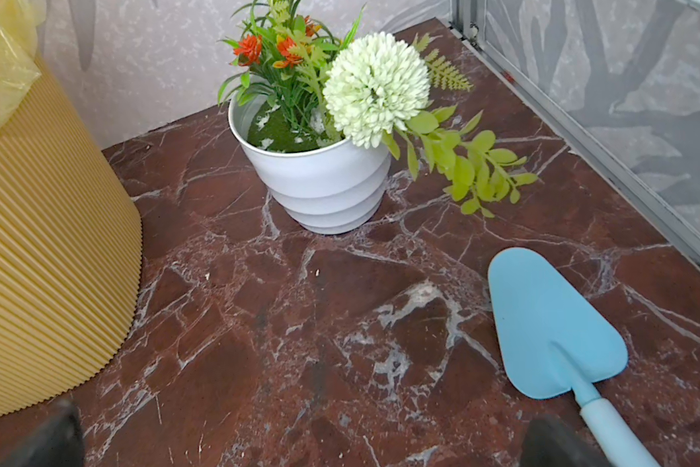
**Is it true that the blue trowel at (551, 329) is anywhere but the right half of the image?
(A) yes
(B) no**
B

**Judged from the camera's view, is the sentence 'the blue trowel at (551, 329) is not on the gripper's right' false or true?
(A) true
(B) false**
B

